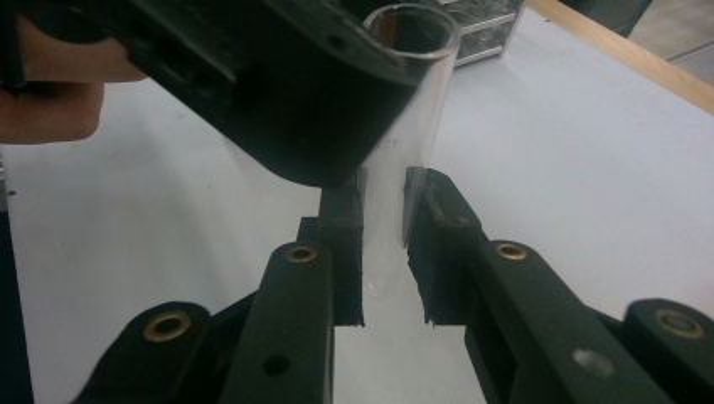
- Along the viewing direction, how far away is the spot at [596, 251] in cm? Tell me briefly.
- The depth is 22.1 cm.
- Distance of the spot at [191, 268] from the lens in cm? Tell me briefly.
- About 19.1 cm.
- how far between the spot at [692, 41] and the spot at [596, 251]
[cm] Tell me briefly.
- I'd say 249.7 cm.
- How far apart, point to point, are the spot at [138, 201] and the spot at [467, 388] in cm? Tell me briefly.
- ~20.4 cm
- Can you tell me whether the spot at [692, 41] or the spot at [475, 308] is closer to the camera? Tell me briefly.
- The spot at [475, 308] is closer to the camera.
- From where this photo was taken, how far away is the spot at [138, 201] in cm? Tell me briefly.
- It's about 21.3 cm away.
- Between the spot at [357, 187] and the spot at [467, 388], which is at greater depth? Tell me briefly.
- The spot at [467, 388] is the farther one.
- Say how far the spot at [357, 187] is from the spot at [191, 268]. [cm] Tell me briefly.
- 14.1 cm or so.
